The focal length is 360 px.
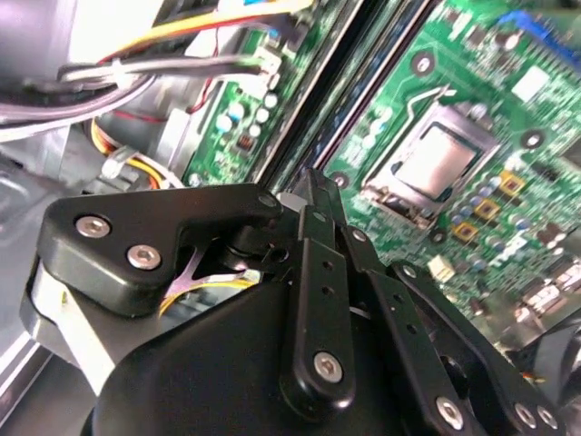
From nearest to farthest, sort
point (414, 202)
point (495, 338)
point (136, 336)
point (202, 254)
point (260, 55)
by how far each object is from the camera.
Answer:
point (136, 336), point (202, 254), point (260, 55), point (414, 202), point (495, 338)

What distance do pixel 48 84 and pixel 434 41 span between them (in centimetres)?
16.6

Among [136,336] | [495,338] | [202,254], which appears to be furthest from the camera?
[495,338]

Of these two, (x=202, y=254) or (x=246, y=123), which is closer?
(x=202, y=254)

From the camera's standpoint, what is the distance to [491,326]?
0.241 m

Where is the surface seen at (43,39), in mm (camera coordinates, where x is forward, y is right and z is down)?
(196, -136, -97)

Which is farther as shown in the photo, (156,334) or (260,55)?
(260,55)

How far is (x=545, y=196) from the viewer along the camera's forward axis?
0.208m

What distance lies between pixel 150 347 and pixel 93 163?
0.505ft

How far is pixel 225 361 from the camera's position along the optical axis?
65 millimetres

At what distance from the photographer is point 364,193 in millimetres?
212

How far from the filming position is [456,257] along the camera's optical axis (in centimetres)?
23.4

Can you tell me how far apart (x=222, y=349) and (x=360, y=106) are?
5.95 inches

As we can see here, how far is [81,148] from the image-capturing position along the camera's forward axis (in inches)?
7.02

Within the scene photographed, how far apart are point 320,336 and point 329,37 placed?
0.144m

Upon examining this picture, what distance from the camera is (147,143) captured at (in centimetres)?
21.9

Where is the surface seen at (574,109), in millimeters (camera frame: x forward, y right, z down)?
(182, 146, -54)

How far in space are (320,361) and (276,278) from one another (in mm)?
45

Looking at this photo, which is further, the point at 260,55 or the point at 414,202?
the point at 414,202

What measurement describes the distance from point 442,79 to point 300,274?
14.2cm

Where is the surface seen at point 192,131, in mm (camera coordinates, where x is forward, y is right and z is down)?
(209, -57, -49)

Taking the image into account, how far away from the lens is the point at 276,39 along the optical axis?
0.541 feet

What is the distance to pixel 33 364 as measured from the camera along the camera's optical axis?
0.163 meters
